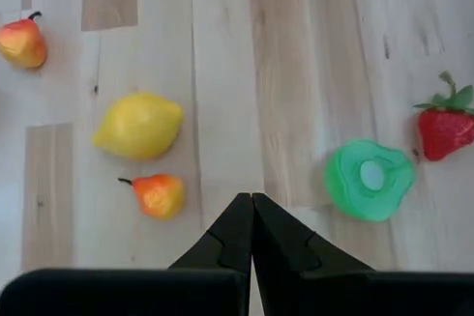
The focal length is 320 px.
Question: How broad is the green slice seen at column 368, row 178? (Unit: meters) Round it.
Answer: 0.05 meters.

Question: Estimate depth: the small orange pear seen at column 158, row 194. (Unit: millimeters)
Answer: 193 millimeters.

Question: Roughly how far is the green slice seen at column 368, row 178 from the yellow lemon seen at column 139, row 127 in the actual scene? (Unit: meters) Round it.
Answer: 0.14 meters.

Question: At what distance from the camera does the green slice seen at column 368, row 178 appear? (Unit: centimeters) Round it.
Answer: 19 centimeters.

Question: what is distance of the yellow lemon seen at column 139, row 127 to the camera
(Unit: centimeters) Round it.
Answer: 19 centimeters.

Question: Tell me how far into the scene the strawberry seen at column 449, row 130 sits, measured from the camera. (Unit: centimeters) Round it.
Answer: 18 centimeters.

